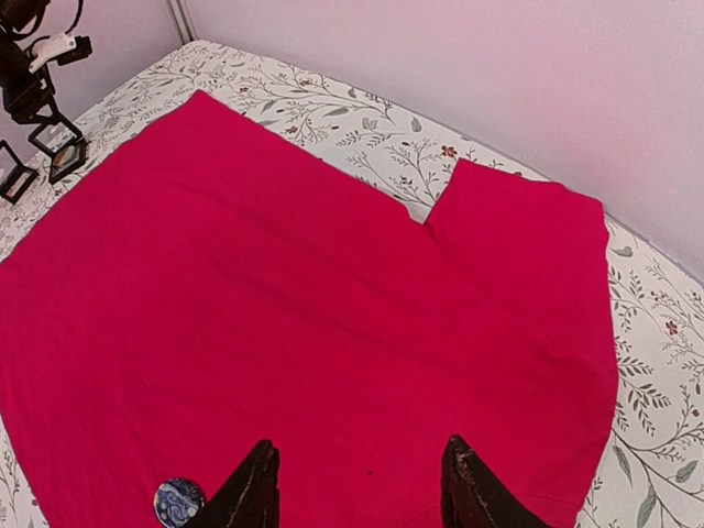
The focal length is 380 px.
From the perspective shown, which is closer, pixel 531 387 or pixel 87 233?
pixel 531 387

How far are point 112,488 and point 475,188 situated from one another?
43.3 cm

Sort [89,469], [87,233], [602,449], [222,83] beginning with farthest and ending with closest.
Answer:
1. [222,83]
2. [87,233]
3. [89,469]
4. [602,449]

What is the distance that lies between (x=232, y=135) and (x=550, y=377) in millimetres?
430

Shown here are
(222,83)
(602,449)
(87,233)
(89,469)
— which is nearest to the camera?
(602,449)

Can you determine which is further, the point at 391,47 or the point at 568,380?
the point at 391,47

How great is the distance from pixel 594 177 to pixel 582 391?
225 millimetres

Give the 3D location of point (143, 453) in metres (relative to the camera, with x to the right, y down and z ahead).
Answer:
(-0.170, 0.155, 0.243)

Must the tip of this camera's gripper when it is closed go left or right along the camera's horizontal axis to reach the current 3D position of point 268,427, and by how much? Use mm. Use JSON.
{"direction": "left", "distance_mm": 64}

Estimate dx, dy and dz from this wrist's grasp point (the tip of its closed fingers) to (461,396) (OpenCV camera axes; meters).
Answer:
(0.077, 0.046, 0.162)

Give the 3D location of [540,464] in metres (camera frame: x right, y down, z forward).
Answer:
(0.134, 0.145, 0.219)

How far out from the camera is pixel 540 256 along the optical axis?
31.0cm

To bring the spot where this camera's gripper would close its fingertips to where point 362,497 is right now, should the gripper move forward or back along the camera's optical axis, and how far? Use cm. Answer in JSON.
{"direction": "forward", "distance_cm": 13.0}

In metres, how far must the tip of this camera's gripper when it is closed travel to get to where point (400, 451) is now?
0.169

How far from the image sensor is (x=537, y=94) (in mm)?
320

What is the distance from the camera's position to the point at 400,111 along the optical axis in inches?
17.11

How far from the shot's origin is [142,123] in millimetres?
484

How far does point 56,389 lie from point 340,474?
0.285 metres

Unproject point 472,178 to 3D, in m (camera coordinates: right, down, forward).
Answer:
(0.121, -0.085, 0.363)

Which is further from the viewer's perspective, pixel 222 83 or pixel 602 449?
pixel 222 83

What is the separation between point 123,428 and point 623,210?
527mm

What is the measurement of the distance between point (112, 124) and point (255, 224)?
38.1 cm

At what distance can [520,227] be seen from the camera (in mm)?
328

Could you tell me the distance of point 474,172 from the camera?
36.9 cm

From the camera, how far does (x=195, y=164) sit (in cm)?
41.2

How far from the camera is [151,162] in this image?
427 millimetres

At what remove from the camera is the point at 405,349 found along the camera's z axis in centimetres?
27.9
